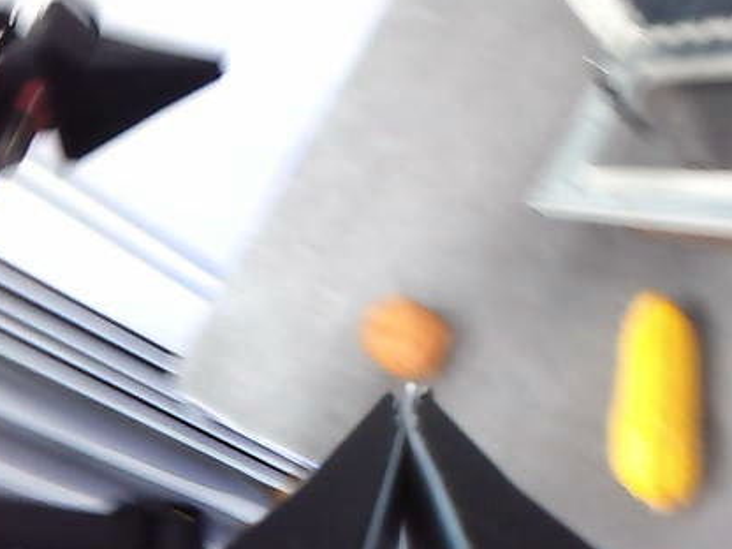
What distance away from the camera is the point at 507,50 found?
839 millimetres

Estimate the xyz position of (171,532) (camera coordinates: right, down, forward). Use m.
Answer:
(-0.137, 0.182, 0.577)

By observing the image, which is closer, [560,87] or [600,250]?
[600,250]

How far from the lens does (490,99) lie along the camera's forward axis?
2.675 feet

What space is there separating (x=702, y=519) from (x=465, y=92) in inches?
21.05

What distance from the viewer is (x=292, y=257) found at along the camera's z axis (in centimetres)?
93.7

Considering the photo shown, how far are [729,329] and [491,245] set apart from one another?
0.24 m

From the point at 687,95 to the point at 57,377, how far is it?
136.8cm

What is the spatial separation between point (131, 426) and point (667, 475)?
1452 millimetres

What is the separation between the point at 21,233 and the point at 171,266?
0.28 meters

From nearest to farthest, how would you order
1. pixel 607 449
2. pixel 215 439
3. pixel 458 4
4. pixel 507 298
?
pixel 607 449
pixel 507 298
pixel 458 4
pixel 215 439

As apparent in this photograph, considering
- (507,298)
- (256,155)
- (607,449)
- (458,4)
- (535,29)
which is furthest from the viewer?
(256,155)

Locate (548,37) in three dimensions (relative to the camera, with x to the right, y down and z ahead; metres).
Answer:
(0.186, -0.243, 0.798)

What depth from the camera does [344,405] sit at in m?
0.73

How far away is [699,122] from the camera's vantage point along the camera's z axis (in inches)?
23.59

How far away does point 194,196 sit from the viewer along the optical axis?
63.82 inches

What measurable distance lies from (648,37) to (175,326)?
50.65 inches

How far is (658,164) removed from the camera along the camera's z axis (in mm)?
608

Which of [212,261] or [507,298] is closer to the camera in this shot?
[507,298]

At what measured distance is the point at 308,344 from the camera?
2.703 ft

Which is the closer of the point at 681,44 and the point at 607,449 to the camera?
the point at 607,449

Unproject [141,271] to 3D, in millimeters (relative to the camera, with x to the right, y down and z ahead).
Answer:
(-448, -6, 1621)

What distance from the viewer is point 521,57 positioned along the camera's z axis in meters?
0.81
